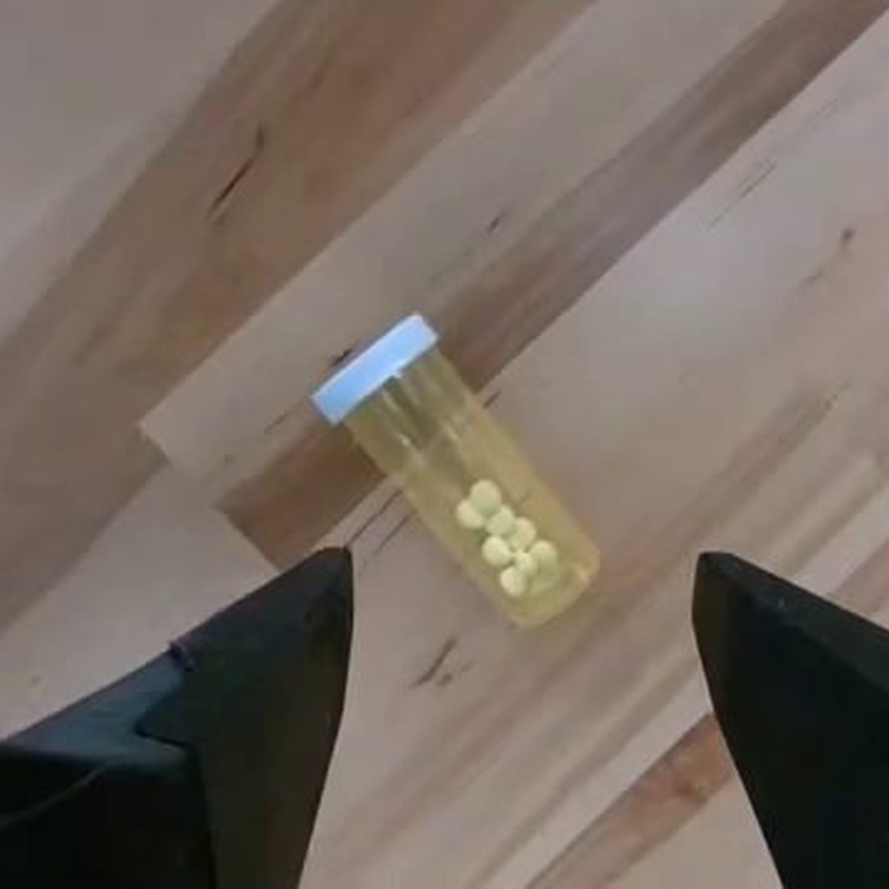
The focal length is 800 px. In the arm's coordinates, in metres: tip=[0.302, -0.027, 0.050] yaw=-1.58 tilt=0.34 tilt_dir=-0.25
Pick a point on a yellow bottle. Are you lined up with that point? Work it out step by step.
Yellow bottle: at (458, 505)
Spot straight below the gripper: (492, 535)
Error right in the image ≈ -0.007 m
Error up in the image ≈ 0.007 m
Image right, in the arm's axes = (cos(yaw), sin(yaw)) = (cos(-1.58), sin(-1.58)) = (-0.009, -1.000)
Image up, in the arm's axes = (-sin(yaw), cos(yaw)) = (1.000, -0.009)
Move = error right · image right + error up · image up = -0.007 · (-0.009, -1.000) + 0.007 · (1.000, -0.009) = (0.007, 0.007) m
Goal = tip + move = (0.302, -0.027) + (0.007, 0.007) = (0.309, -0.020) m
Length of the move = √(0.007² + 0.007²) = 0.010 m
Lined up (within 0.02 m)? 0.010 < 0.02, so yes
